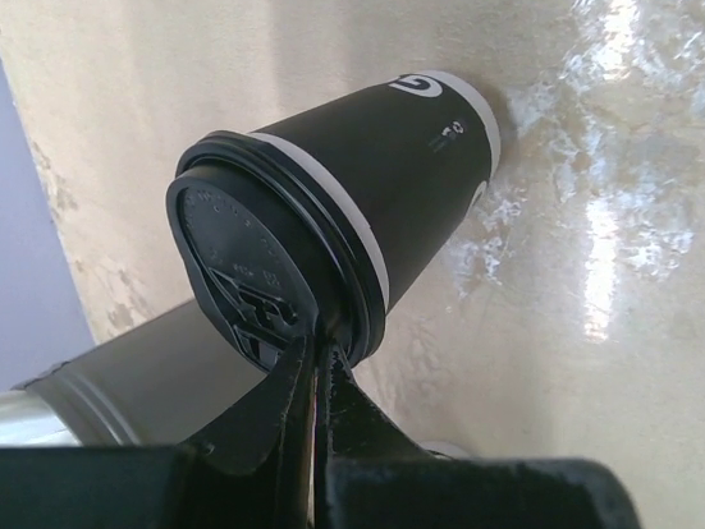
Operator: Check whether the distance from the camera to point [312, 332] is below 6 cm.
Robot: No.
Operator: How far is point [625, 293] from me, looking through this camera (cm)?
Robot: I'd estimate 21.4 cm.
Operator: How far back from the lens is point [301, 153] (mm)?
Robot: I'd estimate 139 mm.
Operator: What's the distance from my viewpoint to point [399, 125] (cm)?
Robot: Approximately 16.5 cm.
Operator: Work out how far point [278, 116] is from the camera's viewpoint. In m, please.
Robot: Roughly 0.285 m from the viewpoint.
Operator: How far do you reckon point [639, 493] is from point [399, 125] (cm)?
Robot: Somewhere around 21.8 cm.
